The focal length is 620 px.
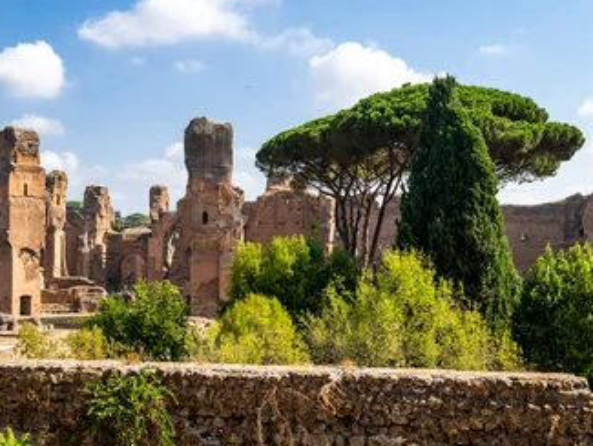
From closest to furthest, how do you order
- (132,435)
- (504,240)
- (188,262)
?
(132,435), (504,240), (188,262)

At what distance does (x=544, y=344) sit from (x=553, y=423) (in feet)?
22.7

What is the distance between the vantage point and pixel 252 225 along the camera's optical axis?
3787 cm

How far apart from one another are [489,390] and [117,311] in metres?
7.77

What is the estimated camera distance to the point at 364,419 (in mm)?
6964

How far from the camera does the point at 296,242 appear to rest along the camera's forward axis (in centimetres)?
1822

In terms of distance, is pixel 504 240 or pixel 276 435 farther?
pixel 504 240

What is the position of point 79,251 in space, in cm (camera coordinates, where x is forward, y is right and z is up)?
(4024, -1469, -196)

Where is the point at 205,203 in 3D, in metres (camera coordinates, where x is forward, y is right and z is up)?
(24.71, -3.72, 0.77)

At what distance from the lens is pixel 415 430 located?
6951 millimetres

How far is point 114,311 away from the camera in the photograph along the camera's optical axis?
1234cm

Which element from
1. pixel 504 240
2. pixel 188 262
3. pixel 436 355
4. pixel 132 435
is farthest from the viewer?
pixel 188 262

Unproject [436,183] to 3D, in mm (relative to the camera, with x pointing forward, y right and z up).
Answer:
(15554, 3338, 968)

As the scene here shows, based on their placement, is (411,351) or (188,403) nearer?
(188,403)

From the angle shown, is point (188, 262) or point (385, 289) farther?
point (188, 262)

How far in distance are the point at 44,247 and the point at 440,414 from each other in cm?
2993

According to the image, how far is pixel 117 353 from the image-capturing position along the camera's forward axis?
448 inches

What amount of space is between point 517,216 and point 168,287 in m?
32.7

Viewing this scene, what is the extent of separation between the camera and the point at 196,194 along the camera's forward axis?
2464 cm

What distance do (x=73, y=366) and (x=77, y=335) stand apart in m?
4.72

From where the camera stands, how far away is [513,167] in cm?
2217

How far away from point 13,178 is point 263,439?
24335 mm

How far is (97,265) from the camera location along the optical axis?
40860 mm
